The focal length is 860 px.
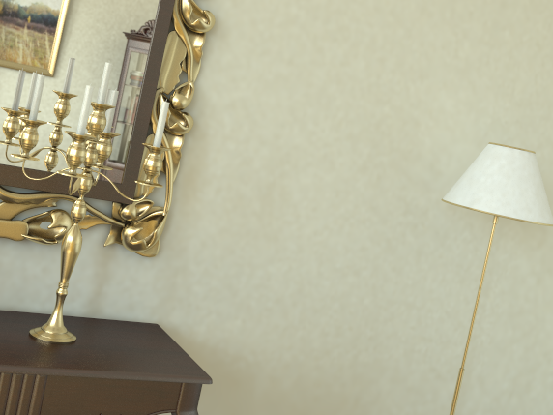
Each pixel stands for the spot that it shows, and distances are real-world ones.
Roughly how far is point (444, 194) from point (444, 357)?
63 cm

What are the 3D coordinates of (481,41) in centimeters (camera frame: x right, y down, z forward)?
(76, -61, 313)

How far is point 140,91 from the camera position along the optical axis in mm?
2563

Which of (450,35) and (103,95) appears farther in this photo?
(450,35)

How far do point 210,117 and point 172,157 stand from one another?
0.18 meters

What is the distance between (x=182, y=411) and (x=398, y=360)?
1.18 meters

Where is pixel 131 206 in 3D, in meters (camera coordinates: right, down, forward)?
(-0.44, 0.00, 2.61)

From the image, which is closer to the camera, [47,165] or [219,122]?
[47,165]

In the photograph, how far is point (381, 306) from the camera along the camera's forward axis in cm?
315

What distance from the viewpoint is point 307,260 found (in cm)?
298

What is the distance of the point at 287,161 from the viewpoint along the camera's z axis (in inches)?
113

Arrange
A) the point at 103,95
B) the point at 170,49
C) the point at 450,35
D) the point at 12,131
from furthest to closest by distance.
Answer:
the point at 450,35 > the point at 170,49 > the point at 12,131 > the point at 103,95

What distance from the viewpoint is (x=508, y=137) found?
128 inches

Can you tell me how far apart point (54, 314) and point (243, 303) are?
2.45ft

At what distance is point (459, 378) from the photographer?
2.95 m

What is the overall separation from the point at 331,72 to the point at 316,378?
1.08 m

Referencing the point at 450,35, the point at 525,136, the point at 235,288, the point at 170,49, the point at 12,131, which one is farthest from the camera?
the point at 525,136

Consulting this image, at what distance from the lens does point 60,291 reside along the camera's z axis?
233cm

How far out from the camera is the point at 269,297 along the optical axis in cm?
294

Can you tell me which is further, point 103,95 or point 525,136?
point 525,136

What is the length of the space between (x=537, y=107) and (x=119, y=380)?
77.4 inches

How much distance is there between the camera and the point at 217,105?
8.96 feet

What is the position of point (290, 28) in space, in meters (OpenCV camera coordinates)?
(0.05, -0.59, 2.79)
